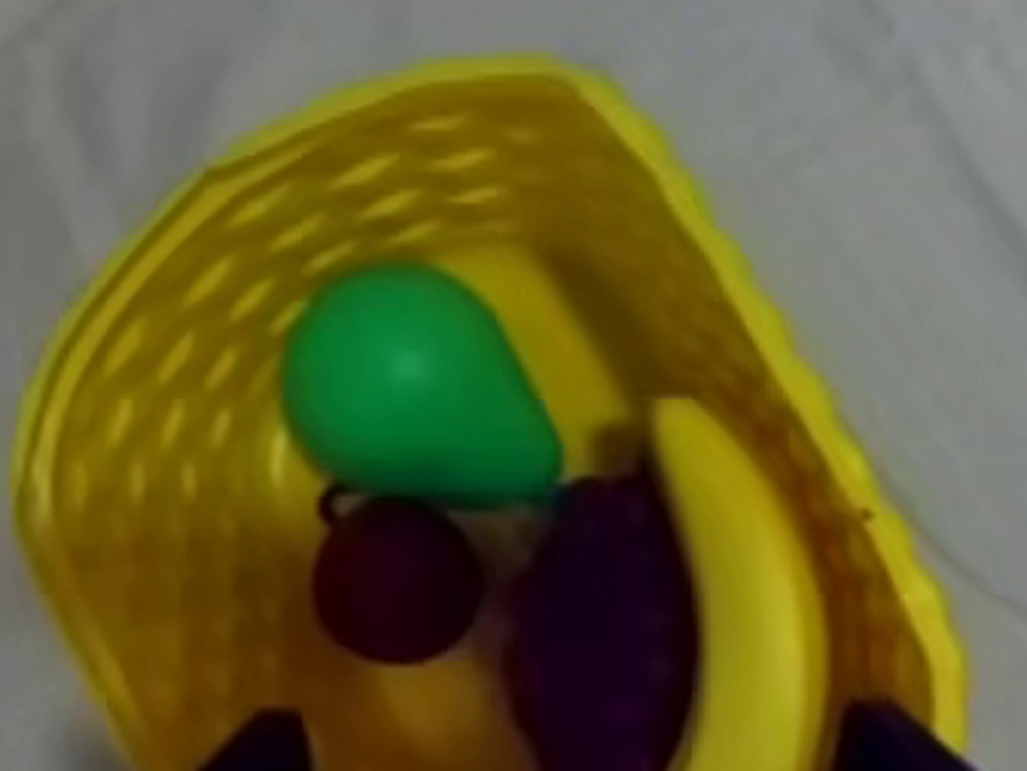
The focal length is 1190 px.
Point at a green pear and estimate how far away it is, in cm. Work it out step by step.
Location: (412, 388)
Edge pixels: (422, 266), (422, 498)
Apparent span = 498 - 266 = 232 px
Real span: about 6.4 cm
Depth = focal length * real span / apparent span = 1190 * 6.4 / 232 = 32.8 cm
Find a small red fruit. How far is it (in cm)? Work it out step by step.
Location: (397, 577)
Edge pixels: (312, 582), (483, 582)
Apparent span = 483 - 312 = 171 px
Real span: about 5.2 cm
Depth = focal length * real span / apparent span = 1190 * 5.2 / 171 = 36.2 cm
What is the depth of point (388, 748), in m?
0.350
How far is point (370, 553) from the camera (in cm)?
34.1
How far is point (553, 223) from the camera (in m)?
0.333
